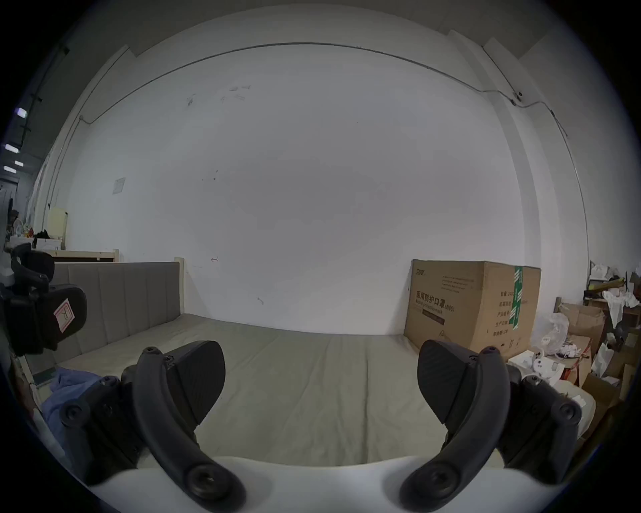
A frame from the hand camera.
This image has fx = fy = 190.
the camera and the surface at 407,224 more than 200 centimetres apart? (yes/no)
no
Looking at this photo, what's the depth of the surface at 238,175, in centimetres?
around 109.0 centimetres
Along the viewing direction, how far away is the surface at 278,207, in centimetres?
around 109.4 centimetres
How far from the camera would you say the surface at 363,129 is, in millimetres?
around 1107 millimetres
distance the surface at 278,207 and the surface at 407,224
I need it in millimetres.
around 808 millimetres
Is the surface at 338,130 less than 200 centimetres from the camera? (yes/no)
yes
